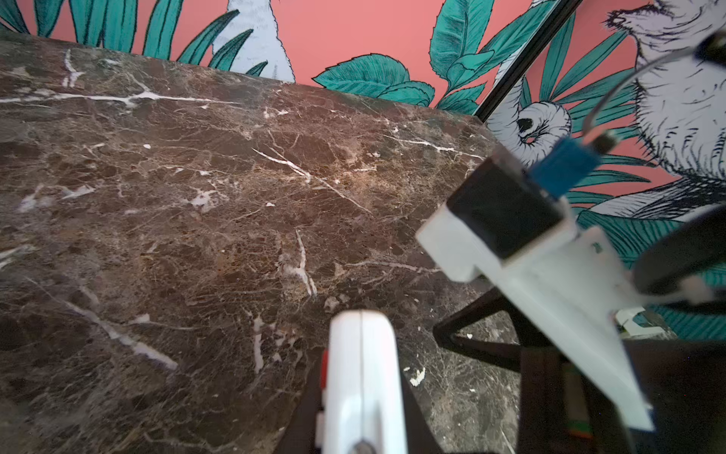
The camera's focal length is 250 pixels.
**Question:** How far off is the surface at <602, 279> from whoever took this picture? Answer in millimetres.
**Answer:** 89 millimetres

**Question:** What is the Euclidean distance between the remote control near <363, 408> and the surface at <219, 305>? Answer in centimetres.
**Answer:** 18.6 centimetres

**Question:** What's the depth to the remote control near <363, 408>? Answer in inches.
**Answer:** 2.4 inches

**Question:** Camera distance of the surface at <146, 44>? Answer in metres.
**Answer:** 0.368 metres

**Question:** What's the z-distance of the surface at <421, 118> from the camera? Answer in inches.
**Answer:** 22.8 inches

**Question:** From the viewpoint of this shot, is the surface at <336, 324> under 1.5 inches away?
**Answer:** no

